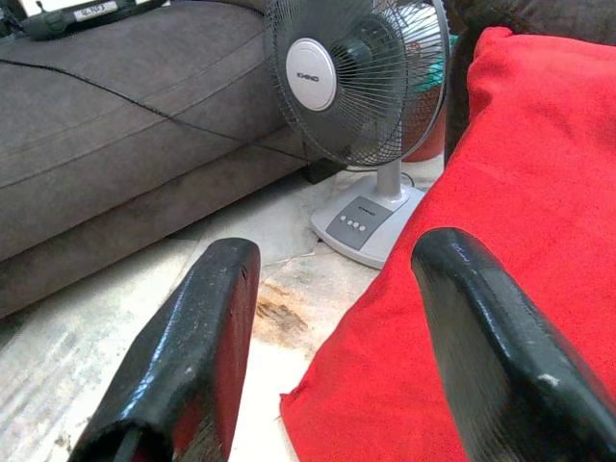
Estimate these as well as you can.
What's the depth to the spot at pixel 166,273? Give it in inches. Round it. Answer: Around 33 inches
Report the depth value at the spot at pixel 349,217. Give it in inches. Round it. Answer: Around 33 inches
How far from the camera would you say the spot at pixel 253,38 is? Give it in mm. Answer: Around 700 millimetres
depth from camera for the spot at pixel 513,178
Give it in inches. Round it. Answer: Around 12 inches
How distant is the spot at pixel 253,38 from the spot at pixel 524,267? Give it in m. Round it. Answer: Around 0.61 metres
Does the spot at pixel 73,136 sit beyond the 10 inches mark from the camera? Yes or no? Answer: Yes
